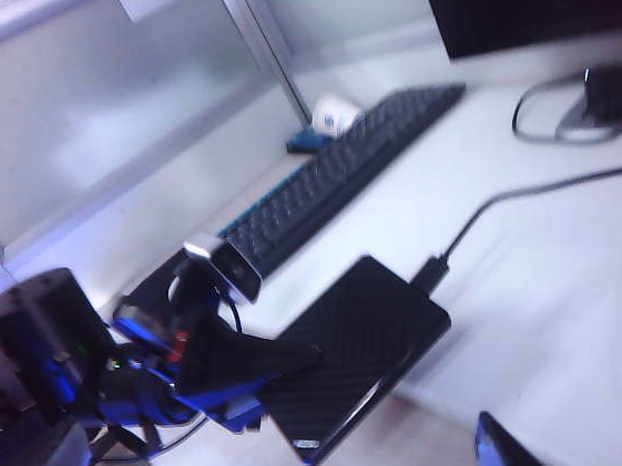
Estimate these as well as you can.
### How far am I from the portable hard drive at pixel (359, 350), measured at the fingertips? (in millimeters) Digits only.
212

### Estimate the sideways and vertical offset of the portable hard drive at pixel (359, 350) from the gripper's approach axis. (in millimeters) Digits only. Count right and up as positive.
(23, -141)

